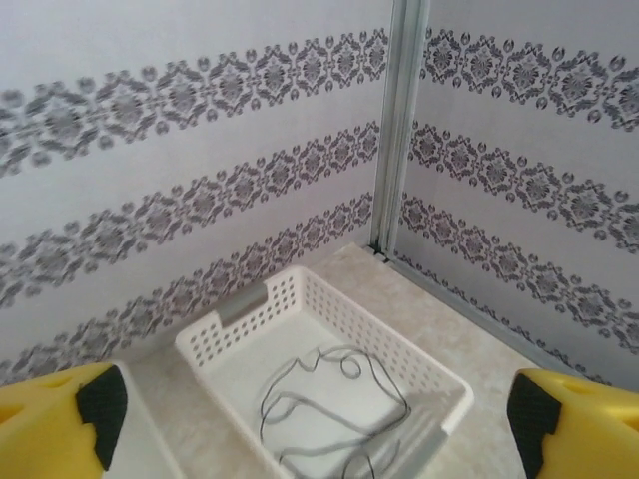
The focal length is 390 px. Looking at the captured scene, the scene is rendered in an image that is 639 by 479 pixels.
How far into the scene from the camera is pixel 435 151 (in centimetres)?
62.2

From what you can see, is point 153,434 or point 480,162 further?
point 480,162

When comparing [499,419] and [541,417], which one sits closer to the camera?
[541,417]

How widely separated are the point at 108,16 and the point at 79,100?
3.11 inches

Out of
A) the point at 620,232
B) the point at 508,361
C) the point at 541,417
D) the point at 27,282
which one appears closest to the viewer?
the point at 541,417

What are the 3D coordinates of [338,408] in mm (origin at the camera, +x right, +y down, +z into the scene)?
(33, 207, 488)

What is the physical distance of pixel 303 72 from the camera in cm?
50.2

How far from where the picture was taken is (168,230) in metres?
0.49

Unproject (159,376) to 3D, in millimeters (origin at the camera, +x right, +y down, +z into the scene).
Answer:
(-208, 181, 529)

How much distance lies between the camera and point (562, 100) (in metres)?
0.46

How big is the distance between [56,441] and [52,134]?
14.70 inches

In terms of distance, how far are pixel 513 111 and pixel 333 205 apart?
0.974 ft

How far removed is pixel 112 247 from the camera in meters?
0.45

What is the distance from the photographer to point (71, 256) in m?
0.42

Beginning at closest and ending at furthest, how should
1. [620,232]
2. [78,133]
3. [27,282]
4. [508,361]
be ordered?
[78,133], [27,282], [620,232], [508,361]

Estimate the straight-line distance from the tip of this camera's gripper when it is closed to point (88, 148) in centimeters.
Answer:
38.8

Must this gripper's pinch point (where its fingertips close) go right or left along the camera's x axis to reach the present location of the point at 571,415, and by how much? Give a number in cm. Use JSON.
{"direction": "right", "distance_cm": 4.8}

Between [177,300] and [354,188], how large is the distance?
0.34 m

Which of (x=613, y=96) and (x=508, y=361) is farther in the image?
(x=508, y=361)

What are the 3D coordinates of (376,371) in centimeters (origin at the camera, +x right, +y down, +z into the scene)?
(8.7, 17.4, 52.9)

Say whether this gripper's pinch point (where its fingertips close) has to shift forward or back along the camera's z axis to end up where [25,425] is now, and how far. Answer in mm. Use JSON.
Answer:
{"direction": "back", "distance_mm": 29}

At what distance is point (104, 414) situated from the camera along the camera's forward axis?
0.09 meters

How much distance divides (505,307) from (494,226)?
0.14 meters

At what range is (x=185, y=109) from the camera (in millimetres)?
429

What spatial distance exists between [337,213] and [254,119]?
0.820ft

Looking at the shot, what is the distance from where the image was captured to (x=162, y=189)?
0.46 m

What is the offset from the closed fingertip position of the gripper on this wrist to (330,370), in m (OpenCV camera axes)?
(0.024, 0.139, 0.438)
